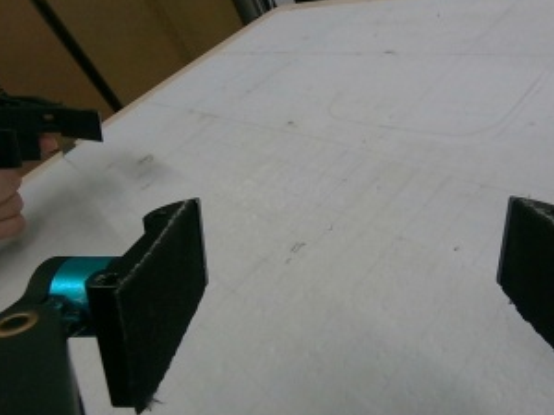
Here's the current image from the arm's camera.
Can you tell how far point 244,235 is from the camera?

About 25.1 centimeters.

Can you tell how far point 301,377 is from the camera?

About 16.5 centimeters.

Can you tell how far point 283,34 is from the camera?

About 53.8 centimeters.

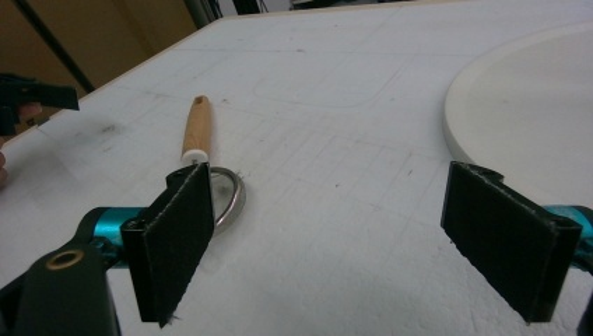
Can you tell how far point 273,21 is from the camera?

About 51.5 centimeters.

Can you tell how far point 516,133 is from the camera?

About 16.4 centimeters.

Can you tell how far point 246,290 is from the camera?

About 15.5 centimeters.

